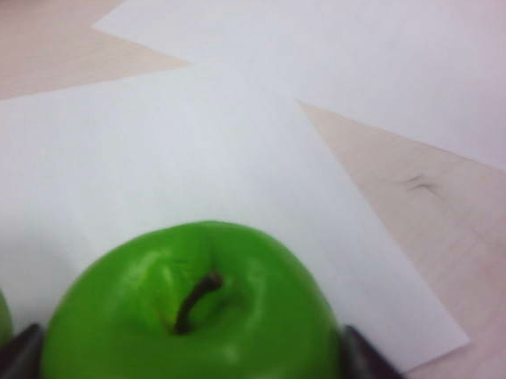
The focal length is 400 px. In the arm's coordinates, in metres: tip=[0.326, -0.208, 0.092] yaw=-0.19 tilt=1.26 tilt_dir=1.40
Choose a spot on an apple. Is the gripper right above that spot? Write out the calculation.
Apple: at (199, 301)
Where the gripper would land: (190, 331)
Error right in the picture: about 0.003 m
Error up in the picture: about 0.007 m
Picture right, in the arm's axes = (cos(yaw), sin(yaw)) = (cos(-0.19), sin(-0.19)) = (0.982, -0.189)
Picture up, in the arm's axes = (-sin(yaw), cos(yaw)) = (0.189, 0.982)
Move = error right * picture right + error up * picture up = 0.003 * (0.982, -0.189) + 0.007 * (0.189, 0.982) = (0.004, 0.006) m
Goal = tip + move = (0.326, -0.208) + (0.004, 0.006) = (0.330, -0.202) m
Distance to move = sqrt(0.004^2 + 0.006^2) = 0.007 m
Lined up (within 0.02 m)? 0.007 < 0.02, so yes
